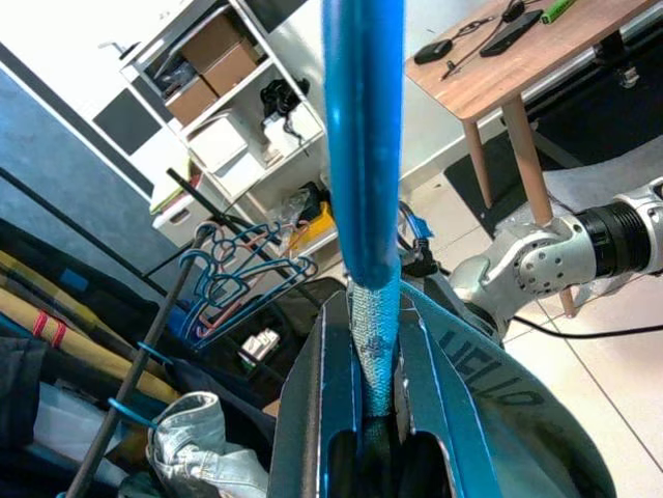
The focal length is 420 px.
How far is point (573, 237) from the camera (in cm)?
33.9
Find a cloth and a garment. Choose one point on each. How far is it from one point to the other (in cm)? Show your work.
Cloth: at (22, 355), depth ≈ 48.0 cm
Garment: at (256, 422), depth ≈ 58.6 cm
Offset in the image plane ≈ 27.7 cm
Depth offset = 58.6 − 48.0 = 10.6 cm
Total distance = √(offset in the image plane² + depth offset²) = √(27.7² + 10.6²) = 29.7 cm
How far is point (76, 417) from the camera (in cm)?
52.6
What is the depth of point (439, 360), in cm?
7.6
